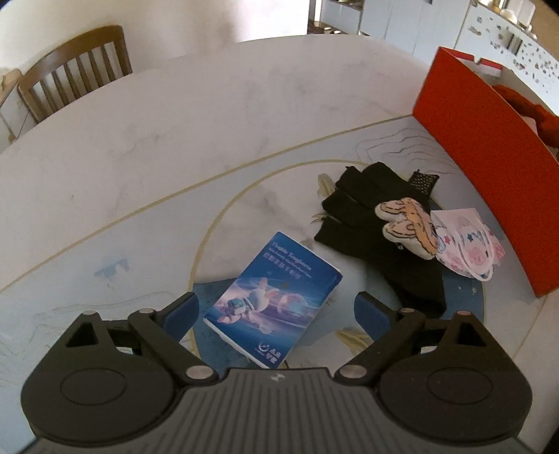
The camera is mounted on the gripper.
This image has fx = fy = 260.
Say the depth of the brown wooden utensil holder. not in view
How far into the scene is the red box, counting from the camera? 209 millimetres
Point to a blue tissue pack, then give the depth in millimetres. (274,306), 148 millimetres
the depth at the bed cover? bed cover not found
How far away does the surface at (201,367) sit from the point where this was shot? 61 millimetres
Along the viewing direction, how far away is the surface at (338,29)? 2124 millimetres
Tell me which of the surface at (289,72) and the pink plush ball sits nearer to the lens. pink plush ball not visible
